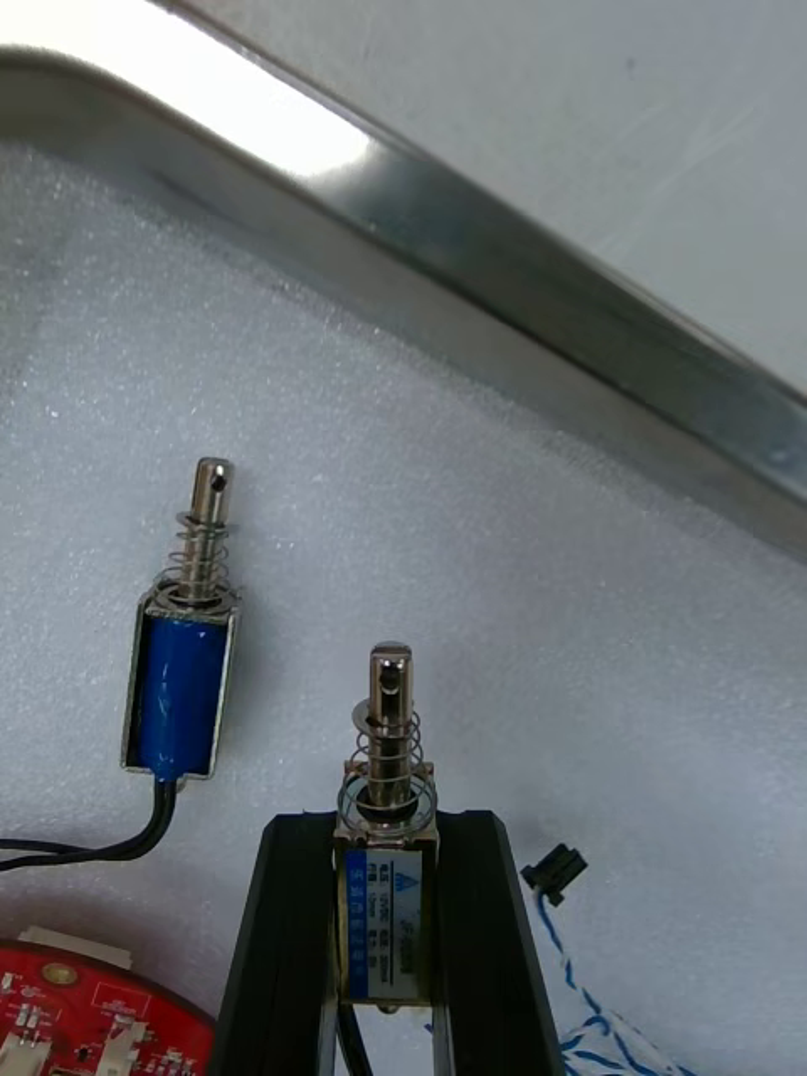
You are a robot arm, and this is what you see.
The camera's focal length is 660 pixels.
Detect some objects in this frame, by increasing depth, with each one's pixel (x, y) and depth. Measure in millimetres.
metal tray: [158, 100]; 73 mm
red circuit board: [63, 1012]; 117 mm
black wire connector: [562, 866]; 125 mm

